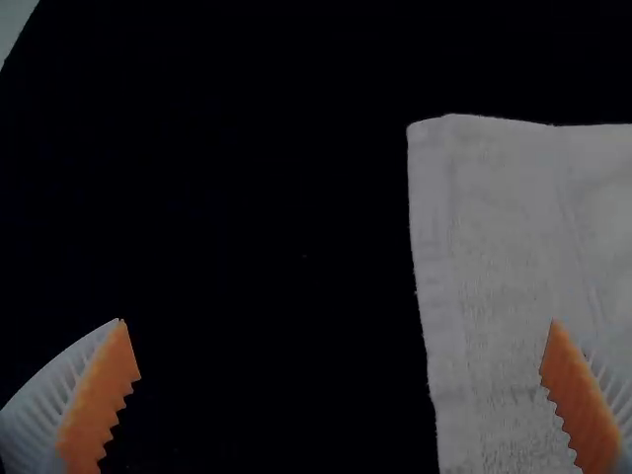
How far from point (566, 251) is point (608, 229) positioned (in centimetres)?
3.1

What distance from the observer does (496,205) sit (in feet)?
0.845

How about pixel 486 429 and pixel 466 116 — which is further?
pixel 466 116

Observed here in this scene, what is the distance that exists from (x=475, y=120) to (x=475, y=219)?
63 mm

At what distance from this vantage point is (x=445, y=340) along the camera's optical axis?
227 millimetres

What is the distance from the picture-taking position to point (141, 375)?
21.9cm

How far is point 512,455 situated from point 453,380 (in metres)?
0.043

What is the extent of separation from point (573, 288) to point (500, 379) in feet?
0.194

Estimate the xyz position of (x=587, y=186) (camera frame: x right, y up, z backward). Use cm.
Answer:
(13.0, 3.2, -26.4)

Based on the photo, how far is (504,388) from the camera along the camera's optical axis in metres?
0.216

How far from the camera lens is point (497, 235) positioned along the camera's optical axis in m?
0.250

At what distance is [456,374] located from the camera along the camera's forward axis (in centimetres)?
21.9

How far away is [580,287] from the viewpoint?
0.237 m

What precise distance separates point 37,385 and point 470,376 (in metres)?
0.174

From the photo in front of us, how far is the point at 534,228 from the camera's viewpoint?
25.2 centimetres

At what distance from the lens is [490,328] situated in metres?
0.229

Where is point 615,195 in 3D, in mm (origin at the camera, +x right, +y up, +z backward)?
(148, 28, -261)

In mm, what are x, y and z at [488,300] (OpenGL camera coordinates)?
(64, -24, -235)

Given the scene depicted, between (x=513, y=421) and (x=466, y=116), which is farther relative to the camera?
(x=466, y=116)

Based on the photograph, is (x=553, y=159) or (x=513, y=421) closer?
(x=513, y=421)

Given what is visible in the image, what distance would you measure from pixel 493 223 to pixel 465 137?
5.2cm
